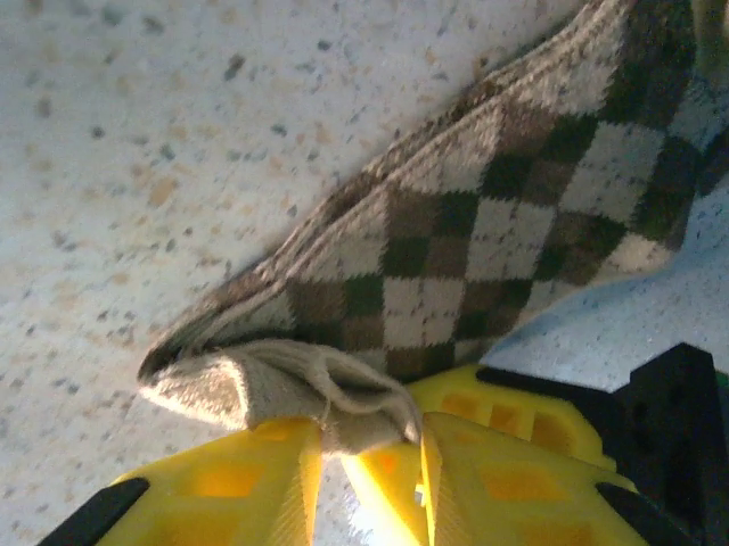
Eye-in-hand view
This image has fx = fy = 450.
**What's the distance from my viewpoint to the surface at (254, 408)? I need it in centimetres. Roughly is fine.**
8cm

**Tell me the depth offset from the surface at (188, 113) to the surface at (620, 360). I need it in centimetres. Roughly is fine.**
15cm

**Let me know the depth of the surface at (388, 346). I need it in centimetres. Roughly is fine.**
12cm

**Compare the depth of the surface at (335, 321) and the surface at (588, 374); which is closer to the camera?**
the surface at (335, 321)

